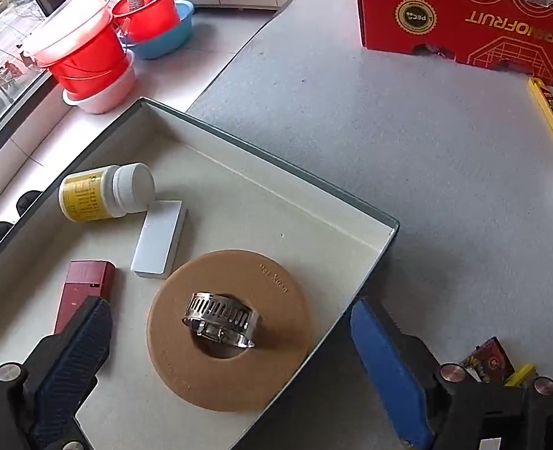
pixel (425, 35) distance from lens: 248mm.
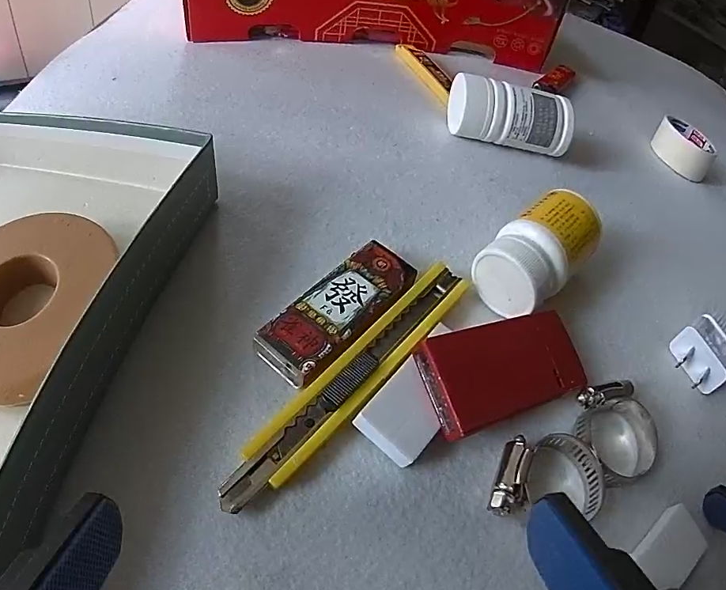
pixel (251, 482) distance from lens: 138mm.
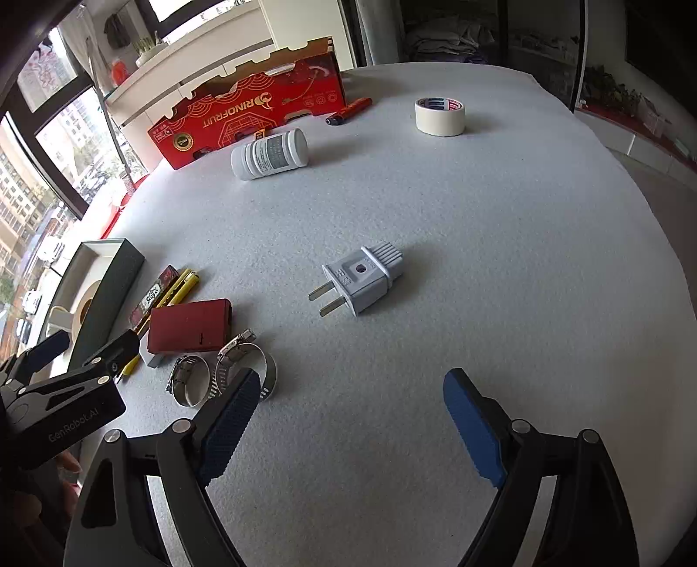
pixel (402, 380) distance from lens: 131mm.
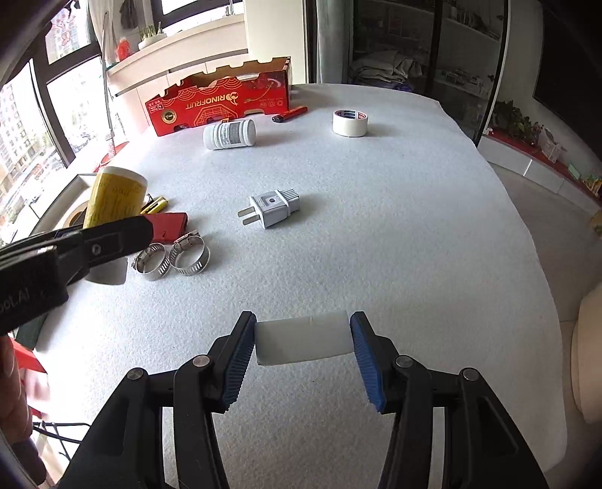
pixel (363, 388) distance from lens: 128mm.
